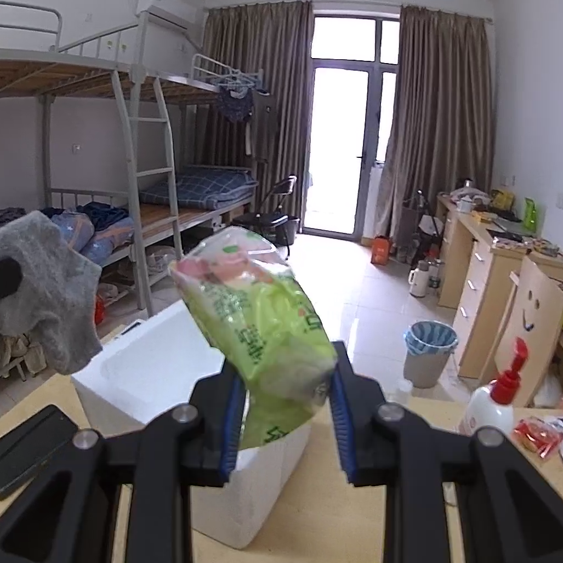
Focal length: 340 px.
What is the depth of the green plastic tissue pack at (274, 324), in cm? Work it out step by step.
True size ≈ 3.3 cm
Endpoints: (216, 348), (313, 309)
Size in the image = √((313 - 216)² + (348 - 309)²) = 105 px
Distance = focal length · true size / size in the image = 340 · 3.3 / 105 = 10.7 cm
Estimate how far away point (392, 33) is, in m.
2.911
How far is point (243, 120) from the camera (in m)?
2.848
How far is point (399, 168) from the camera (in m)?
3.183
